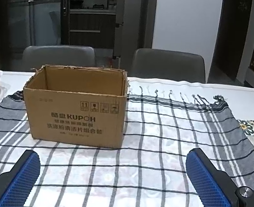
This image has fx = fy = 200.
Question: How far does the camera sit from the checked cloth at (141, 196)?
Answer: 0.37 m

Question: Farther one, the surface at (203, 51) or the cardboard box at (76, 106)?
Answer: The surface at (203, 51)

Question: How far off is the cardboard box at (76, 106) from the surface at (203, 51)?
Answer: 1.55 m

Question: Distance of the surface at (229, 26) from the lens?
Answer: 2.98 m

